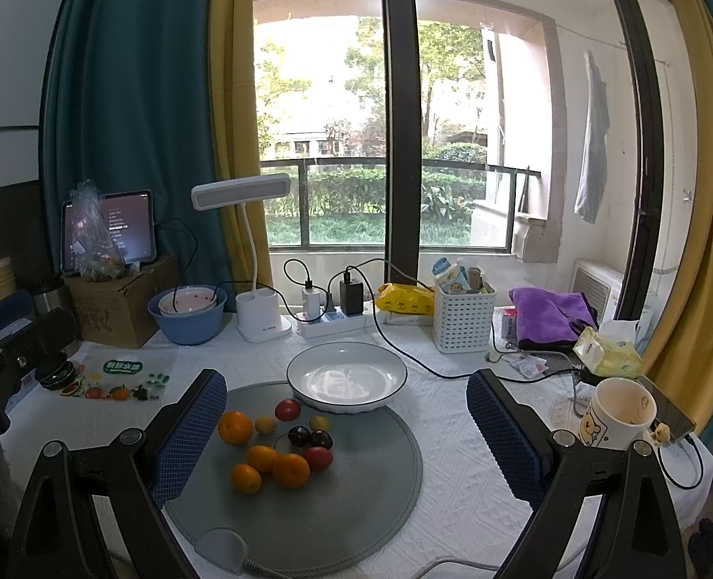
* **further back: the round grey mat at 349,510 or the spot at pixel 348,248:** spot at pixel 348,248
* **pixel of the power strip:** 331,323
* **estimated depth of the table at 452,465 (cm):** 32.0
